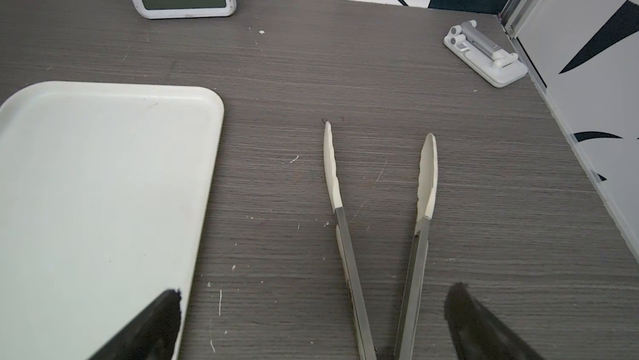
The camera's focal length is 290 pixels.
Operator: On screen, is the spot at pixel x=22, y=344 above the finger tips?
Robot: no
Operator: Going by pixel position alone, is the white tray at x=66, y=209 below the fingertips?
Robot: no
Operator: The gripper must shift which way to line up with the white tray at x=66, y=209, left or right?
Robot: left
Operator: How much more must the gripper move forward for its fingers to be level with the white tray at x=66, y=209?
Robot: roughly 0.14 m
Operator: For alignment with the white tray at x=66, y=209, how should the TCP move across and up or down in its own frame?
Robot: left: 0.21 m, down: 0.07 m
